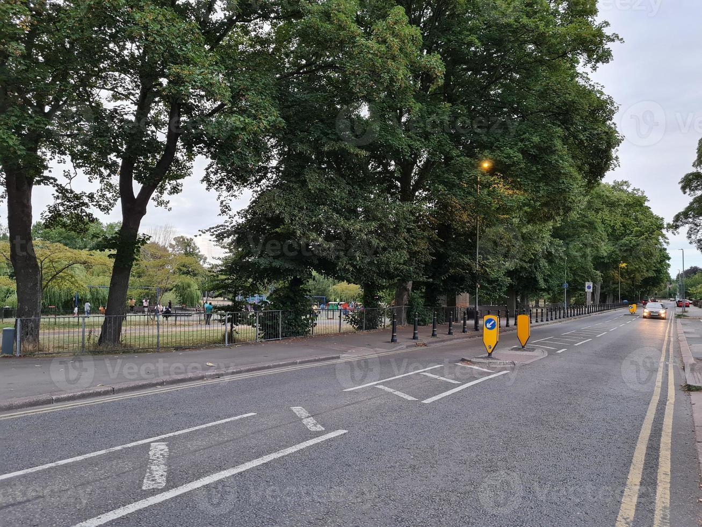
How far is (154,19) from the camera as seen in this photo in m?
9.34

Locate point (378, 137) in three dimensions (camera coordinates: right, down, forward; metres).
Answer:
(0.99, -4.53, 15.19)

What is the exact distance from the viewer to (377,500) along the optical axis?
356 centimetres

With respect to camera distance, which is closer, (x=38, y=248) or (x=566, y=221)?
(x=38, y=248)

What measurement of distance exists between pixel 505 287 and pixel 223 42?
19.4 meters

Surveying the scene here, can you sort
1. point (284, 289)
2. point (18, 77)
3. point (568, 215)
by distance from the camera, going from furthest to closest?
point (568, 215)
point (284, 289)
point (18, 77)

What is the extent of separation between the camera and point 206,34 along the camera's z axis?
13.1 meters

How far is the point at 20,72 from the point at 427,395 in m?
11.1

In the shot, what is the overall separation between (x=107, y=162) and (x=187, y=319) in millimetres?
5406

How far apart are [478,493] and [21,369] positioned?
9.46 metres

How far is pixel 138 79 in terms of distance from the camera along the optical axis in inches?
455

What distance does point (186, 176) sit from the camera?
1598 centimetres

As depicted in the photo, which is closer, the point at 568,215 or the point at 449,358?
the point at 449,358

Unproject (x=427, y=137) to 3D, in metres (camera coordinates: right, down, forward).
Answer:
(3.13, -5.17, 17.28)

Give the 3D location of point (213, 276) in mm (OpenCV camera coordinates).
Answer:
(-4853, 446, 14852)

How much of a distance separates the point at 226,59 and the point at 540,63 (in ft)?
43.4

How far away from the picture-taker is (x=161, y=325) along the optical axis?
13000mm

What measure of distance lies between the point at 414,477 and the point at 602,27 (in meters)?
21.4

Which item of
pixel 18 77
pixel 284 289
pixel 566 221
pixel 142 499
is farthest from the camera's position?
pixel 566 221

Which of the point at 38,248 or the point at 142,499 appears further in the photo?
the point at 38,248

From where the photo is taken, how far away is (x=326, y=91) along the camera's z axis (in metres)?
15.3

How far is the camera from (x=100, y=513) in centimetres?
327

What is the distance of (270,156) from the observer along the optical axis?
14.9 m
